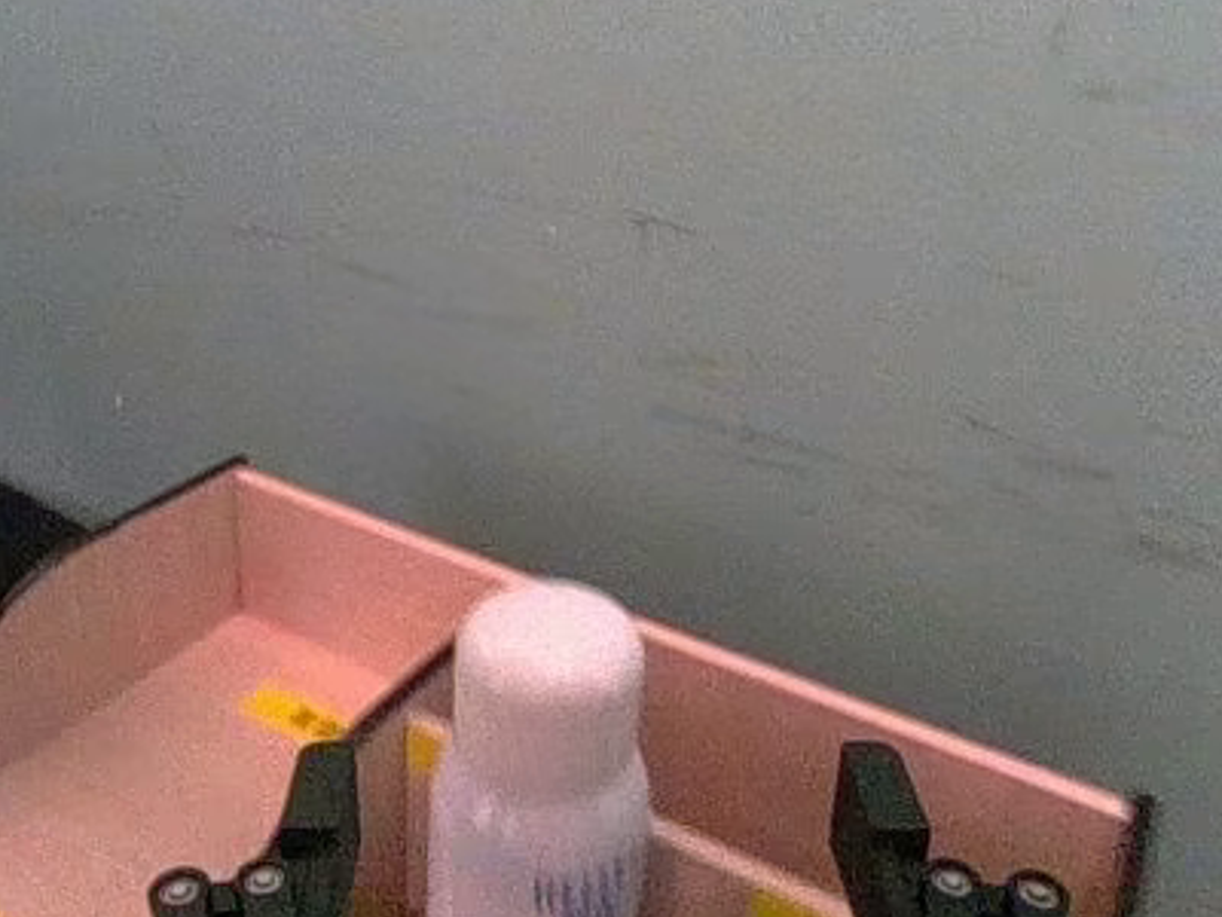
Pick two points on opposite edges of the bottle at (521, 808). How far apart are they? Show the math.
Real span: about 4.4 cm
Edge pixels: (429, 808), (652, 808)
Span in pixels = 652 - 429 = 223 px
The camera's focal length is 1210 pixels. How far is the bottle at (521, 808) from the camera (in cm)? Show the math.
Depth = focal length * real span / span in pixels = 1210 * 4.4 / 223 = 23.9 cm
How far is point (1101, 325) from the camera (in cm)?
30.0
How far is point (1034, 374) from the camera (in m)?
0.314
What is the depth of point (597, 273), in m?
0.382
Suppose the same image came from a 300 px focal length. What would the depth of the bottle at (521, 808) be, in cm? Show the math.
Depth = focal length * real span / span in pixels = 300 * 4.4 / 223 = 5.9 cm
